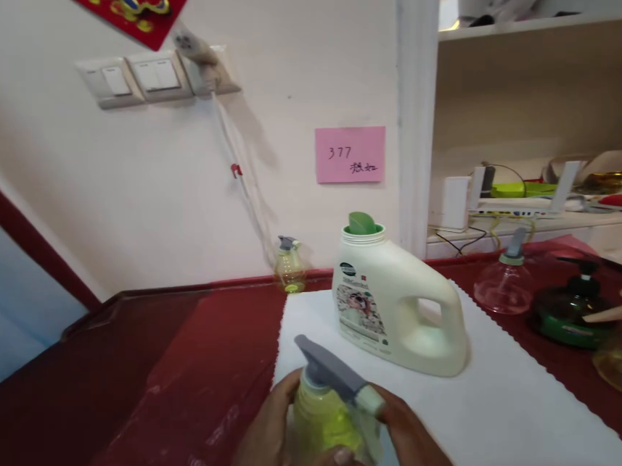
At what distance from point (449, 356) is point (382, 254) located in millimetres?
199

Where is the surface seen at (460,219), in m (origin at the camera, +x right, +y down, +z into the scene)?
(0.373, -0.045, 0.567)

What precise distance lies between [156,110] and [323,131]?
0.992 ft

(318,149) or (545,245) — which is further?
(545,245)

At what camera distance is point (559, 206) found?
582 millimetres

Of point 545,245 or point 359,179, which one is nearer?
point 359,179

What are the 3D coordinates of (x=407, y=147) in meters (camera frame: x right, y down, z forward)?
(0.191, -0.225, 0.441)

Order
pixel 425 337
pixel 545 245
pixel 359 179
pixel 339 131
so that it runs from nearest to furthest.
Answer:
pixel 425 337 → pixel 339 131 → pixel 359 179 → pixel 545 245

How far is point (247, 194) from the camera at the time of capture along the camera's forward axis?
1.593ft

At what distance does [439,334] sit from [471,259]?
349mm

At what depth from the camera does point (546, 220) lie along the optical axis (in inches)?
23.71

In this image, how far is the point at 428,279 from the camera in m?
0.269

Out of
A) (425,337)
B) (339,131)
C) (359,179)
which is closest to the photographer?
(425,337)

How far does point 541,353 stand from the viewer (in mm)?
335

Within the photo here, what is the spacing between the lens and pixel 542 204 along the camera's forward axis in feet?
1.990

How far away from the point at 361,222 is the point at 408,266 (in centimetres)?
8.8

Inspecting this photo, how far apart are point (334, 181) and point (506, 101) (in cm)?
81.7

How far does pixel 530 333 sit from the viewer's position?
37.0 centimetres

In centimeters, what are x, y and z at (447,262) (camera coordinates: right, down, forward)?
(34.2, 9.8, 57.3)

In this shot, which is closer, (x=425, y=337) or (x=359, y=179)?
(x=425, y=337)

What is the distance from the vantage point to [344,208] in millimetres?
516

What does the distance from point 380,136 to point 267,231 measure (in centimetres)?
35.9

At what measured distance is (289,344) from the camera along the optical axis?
0.407 m
